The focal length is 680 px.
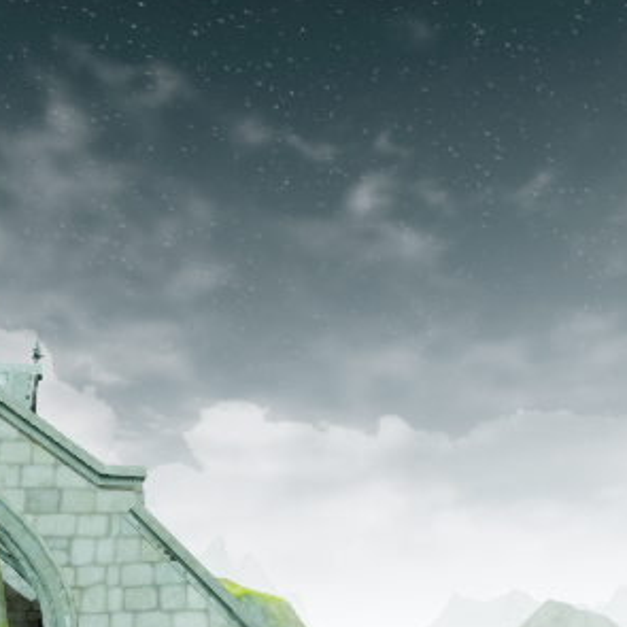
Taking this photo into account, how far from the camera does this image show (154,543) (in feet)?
35.2

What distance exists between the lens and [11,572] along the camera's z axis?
1809 cm

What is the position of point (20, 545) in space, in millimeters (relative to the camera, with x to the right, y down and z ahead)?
(-4439, 3604, 10133)

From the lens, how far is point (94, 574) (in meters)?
10.2

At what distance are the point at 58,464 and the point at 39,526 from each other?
3.32 ft

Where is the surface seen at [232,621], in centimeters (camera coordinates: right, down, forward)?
(-130, 508, 1049)

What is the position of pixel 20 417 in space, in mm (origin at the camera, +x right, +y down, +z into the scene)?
(-4645, 1772, 10942)

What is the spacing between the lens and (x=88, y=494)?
35.3ft

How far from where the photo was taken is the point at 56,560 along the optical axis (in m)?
10.2

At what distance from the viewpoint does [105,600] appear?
1011 cm

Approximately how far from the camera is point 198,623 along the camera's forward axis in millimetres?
10327

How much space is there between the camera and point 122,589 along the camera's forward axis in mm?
10241

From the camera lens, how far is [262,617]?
1416 cm
